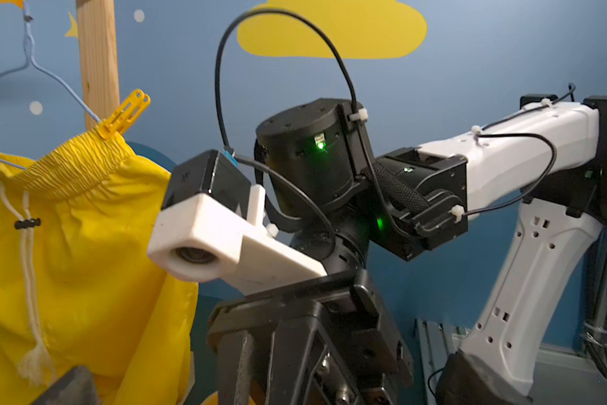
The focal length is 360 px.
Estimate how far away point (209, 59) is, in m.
0.73
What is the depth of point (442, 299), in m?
0.71
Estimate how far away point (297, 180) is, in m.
0.24
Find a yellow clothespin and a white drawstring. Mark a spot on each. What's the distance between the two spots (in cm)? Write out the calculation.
Yellow clothespin: at (120, 120), depth ≈ 34.6 cm
White drawstring: at (34, 366), depth ≈ 38.8 cm
Difference across the image ≈ 26.7 cm
Depth difference = 38.8 − 34.6 = 4.2 cm
Distance = √(difference across the image² + depth difference²) = √(26.7² + 4.2²) = 27.0 cm
